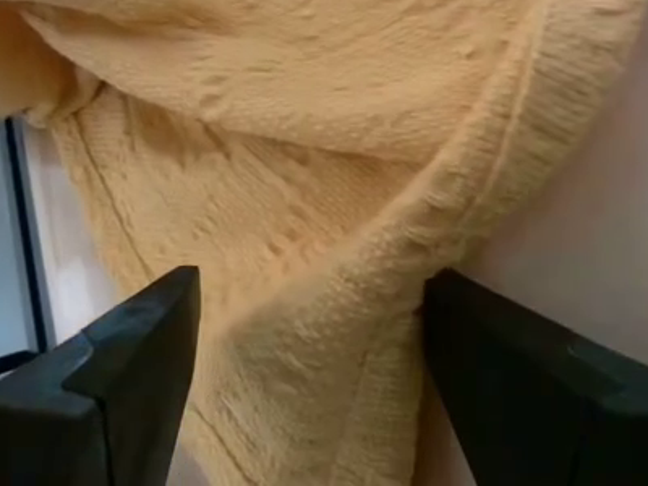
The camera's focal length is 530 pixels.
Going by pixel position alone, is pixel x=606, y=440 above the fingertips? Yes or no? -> No
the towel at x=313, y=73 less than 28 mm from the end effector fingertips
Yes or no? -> No
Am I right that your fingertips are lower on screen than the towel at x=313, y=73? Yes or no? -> Yes
